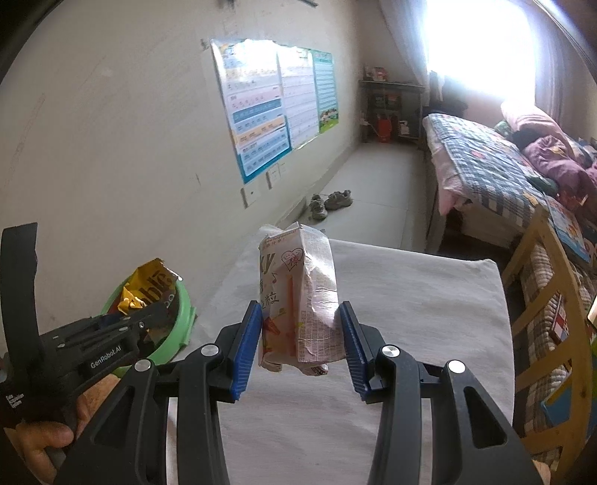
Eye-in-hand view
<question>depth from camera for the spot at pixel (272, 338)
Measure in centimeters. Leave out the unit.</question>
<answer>11.0</answer>
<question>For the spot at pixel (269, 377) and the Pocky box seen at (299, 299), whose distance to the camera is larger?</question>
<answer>spot at pixel (269, 377)</answer>
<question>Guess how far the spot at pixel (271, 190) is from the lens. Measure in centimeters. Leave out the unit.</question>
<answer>102.1</answer>
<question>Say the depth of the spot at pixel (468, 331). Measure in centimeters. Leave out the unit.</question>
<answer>27.0</answer>
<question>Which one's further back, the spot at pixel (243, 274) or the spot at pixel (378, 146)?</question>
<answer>spot at pixel (378, 146)</answer>
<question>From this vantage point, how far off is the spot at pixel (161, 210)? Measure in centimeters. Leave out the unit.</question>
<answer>55.5</answer>
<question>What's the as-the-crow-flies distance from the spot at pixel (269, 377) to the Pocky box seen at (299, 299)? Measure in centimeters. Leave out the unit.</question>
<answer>22.5</answer>
